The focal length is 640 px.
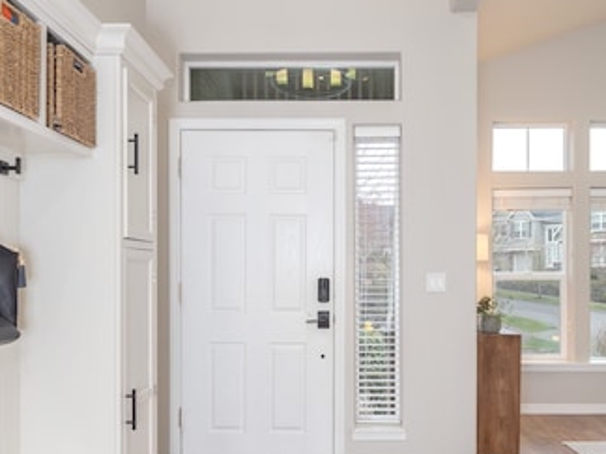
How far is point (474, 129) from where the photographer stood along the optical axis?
387cm

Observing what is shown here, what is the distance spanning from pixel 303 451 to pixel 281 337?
2.34 feet

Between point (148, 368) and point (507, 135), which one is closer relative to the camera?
point (148, 368)

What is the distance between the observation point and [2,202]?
235cm

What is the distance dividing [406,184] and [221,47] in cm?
139

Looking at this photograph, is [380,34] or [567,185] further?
[567,185]

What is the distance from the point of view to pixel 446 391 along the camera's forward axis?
3744 mm

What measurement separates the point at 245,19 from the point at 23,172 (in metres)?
2.02

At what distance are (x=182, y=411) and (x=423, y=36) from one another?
8.90 ft

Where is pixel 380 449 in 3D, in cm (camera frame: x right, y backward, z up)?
(47, -378, -136)

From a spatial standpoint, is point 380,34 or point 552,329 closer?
point 380,34

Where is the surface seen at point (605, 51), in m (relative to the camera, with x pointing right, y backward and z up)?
(2.68, -5.70, 1.55)

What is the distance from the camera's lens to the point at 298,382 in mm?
3868

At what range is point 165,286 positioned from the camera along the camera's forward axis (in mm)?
3973

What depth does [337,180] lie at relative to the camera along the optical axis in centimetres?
393

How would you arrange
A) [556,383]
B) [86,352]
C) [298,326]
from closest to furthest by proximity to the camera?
[86,352], [298,326], [556,383]

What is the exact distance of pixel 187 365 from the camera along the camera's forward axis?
3.93m

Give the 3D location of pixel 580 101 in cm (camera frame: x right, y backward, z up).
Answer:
(247, -566, 110)

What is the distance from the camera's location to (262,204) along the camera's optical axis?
3.97m

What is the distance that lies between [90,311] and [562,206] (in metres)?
4.51

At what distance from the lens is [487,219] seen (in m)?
5.27

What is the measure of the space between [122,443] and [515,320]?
13.6 feet

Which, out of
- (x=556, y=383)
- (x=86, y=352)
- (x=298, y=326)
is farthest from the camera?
(x=556, y=383)
